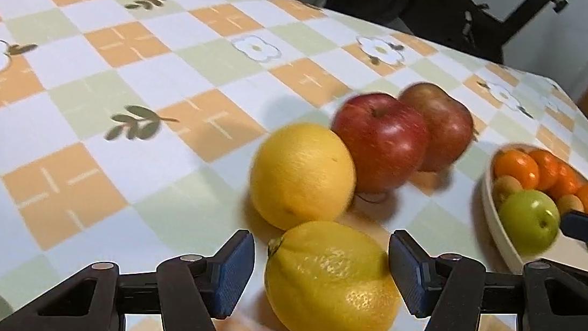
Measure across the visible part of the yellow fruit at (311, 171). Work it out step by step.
Actual size ≈ 5.5 cm
Edge pixels: (249, 185), (353, 163)
Apparent size = √((353 − 249)² + (185 − 163)²) = 106 px
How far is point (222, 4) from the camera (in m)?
0.390
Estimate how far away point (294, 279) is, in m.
0.142
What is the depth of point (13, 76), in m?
0.218
